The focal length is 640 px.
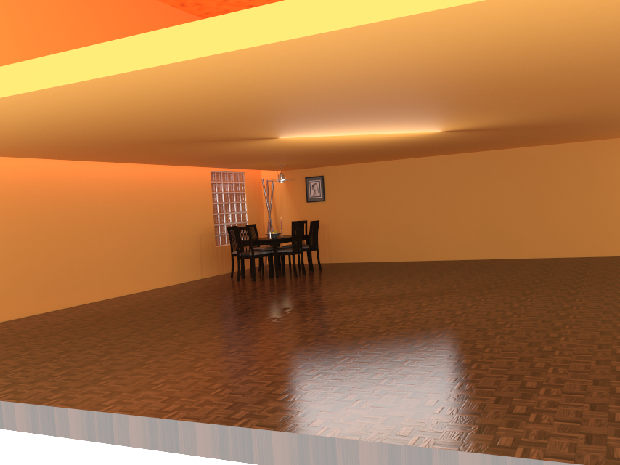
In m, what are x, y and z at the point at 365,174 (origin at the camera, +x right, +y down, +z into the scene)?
(0.95, -0.99, 11.11)

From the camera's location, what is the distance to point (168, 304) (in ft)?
24.1

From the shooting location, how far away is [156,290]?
8.92 m

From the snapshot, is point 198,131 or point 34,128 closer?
point 34,128

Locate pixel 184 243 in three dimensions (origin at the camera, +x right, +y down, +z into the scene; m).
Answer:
(-1.91, 0.17, 9.77)

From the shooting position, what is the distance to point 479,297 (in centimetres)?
644

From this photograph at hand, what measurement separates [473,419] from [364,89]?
2132 mm

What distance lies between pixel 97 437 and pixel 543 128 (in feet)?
19.4

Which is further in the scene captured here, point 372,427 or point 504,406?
point 504,406

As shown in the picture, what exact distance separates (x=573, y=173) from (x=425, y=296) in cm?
433

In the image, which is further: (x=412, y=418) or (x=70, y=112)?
(x=70, y=112)

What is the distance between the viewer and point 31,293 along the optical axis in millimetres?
7170

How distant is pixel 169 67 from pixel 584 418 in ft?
8.13

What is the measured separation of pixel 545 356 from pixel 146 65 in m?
2.85

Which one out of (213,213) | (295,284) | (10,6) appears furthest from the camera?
(213,213)

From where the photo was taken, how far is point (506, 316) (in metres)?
5.34

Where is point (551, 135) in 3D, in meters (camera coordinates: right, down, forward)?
(3.06, -1.23, 8.23)

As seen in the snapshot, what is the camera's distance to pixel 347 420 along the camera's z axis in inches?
118

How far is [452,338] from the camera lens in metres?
4.63

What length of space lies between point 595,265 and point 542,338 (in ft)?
15.2

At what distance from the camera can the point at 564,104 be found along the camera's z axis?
5437 mm

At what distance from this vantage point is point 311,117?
5.13m

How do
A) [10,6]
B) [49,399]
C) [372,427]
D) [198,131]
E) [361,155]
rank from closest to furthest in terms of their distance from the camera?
[372,427] < [49,399] < [198,131] < [10,6] < [361,155]
